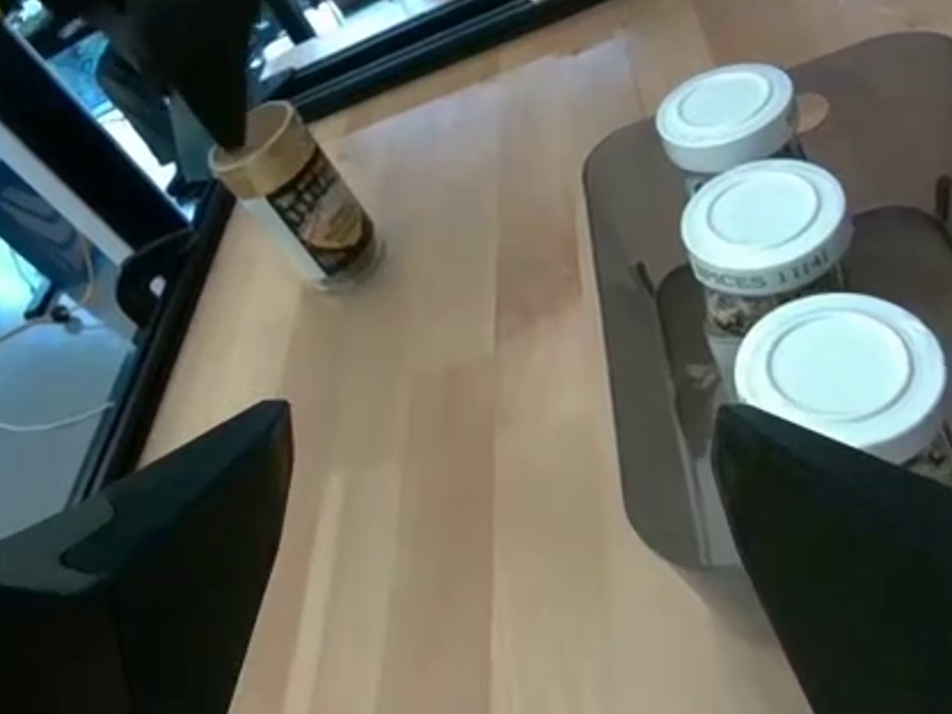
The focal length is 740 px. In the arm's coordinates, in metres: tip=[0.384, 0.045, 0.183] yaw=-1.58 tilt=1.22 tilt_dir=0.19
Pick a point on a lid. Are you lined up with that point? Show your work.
Lid: at (843, 360)
Where the gripper would land if lowered straight down: below the image
Error right in the image ~ 0.063 m
Error up in the image ~ 0.054 m
Image right, in the arm's axes = (cos(yaw), sin(yaw)) = (cos(-1.58), sin(-1.58)) = (-0.009, -1.000)
Image up, in the arm's axes = (-sin(yaw), cos(yaw)) = (1.000, -0.009)
Move = error right * image right + error up * image up = 0.063 * (-0.009, -1.000) + 0.054 * (1.000, -0.009) = (0.053, -0.063) m
New position = tip + move = (0.384, 0.045) + (0.053, -0.063) = (0.437, -0.018) m
Length of the move = sqrt(0.053**2 + (-0.063)**2) = 0.082 m
Lined up (within 0.02 m)? 0.082 >= 0.02, so no
